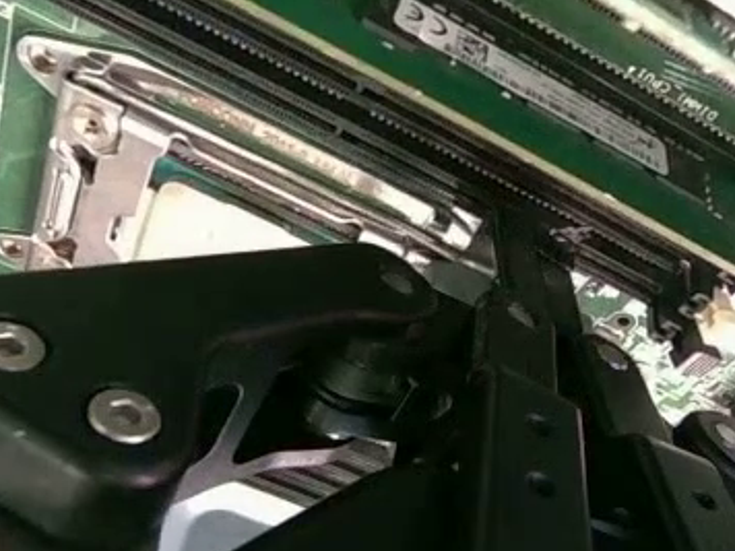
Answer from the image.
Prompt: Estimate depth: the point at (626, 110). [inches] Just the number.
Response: 5

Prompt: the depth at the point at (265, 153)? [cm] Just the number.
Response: 16

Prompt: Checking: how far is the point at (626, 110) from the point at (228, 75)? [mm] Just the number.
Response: 69

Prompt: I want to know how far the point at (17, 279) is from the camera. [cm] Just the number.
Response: 8

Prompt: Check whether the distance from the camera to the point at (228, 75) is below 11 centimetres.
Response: No.

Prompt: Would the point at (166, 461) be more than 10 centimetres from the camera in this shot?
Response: No.

